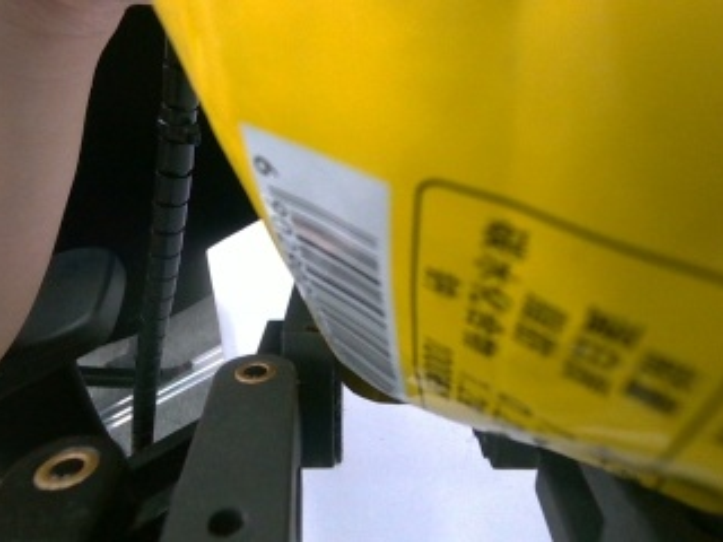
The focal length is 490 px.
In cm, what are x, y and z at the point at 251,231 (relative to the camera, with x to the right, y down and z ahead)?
(-8.7, -3.1, 38.9)

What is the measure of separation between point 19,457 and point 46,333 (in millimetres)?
99

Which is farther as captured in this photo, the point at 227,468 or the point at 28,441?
the point at 28,441

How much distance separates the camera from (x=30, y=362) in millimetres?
244

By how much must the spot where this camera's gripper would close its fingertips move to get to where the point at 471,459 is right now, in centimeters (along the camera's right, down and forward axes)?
(3.8, 7.2, 9.2)

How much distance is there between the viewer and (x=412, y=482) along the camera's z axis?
208mm

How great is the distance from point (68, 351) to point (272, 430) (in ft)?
0.757

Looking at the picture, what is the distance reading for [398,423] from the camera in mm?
229

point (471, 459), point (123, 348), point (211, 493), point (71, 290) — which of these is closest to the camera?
point (211, 493)

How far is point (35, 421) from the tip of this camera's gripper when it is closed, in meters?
0.271

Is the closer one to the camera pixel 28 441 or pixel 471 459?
pixel 471 459

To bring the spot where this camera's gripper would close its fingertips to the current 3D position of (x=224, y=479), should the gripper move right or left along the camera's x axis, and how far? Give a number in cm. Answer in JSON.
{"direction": "left", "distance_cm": 2.4}

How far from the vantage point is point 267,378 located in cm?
7.7

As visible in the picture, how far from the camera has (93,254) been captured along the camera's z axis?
295mm

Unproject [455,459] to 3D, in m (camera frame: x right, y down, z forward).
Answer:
(0.040, 0.080, 0.207)

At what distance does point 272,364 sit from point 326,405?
13 mm

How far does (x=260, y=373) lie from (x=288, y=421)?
0.046 feet

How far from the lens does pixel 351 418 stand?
0.240 metres

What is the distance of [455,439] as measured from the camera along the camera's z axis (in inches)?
8.39

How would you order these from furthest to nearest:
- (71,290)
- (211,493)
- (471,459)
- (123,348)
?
(123,348), (71,290), (471,459), (211,493)

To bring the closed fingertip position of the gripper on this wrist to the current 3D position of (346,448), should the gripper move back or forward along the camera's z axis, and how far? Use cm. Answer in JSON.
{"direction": "forward", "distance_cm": 11.8}

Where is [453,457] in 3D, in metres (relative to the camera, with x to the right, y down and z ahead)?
(0.039, 0.079, 0.208)

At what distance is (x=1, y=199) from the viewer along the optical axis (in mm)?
160

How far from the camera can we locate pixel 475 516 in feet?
0.621

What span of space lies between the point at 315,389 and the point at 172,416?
1.183 metres

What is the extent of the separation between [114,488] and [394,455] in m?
0.174

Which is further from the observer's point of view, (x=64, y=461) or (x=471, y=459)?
(x=471, y=459)
